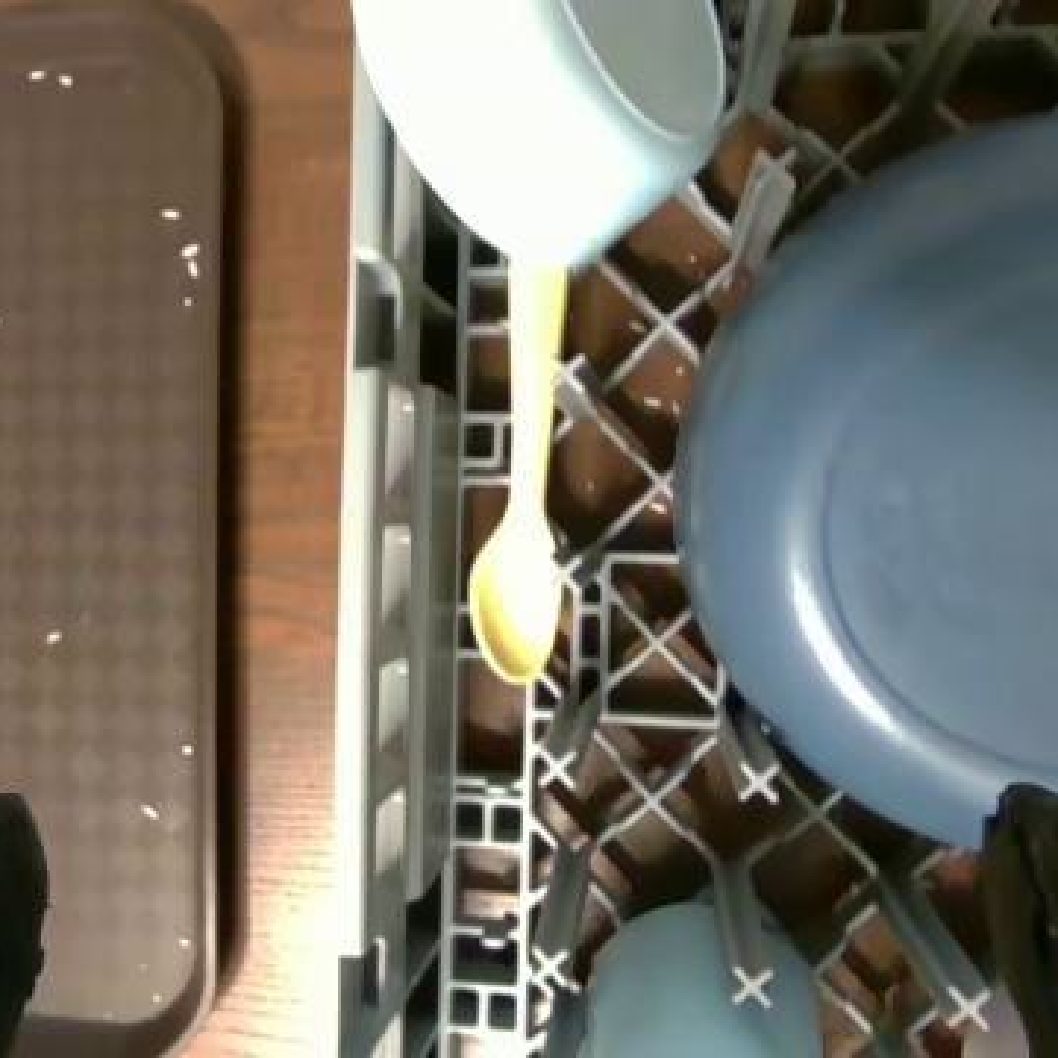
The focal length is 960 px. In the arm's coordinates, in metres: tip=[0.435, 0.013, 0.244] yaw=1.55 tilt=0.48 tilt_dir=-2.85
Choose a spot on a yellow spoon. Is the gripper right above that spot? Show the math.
Yellow spoon: at (518, 571)
Where the gripper would land: (608, 647)
Offset right in the image ≈ -0.029 m
Offset up in the image ≈ 0.026 m
Image right, in the arm's axes = (cos(yaw), sin(yaw)) = (cos(1.55), sin(1.55)) = (0.021, 1.000)
Image up, in the arm's axes = (-sin(yaw), cos(yaw)) = (-1.000, 0.021)
Move = offset right · image right + offset up · image up = -0.029 · (0.021, 1.000) + 0.026 · (-1.000, 0.021) = (-0.027, -0.028) m
Goal = tip + move = (0.435, 0.013) + (-0.027, -0.028) = (0.408, -0.015) m
Length of the move = √((-0.027)² + (-0.028)²) = 0.039 m
Lined up (within 0.02 m)? 0.039 ≥ 0.02, so no
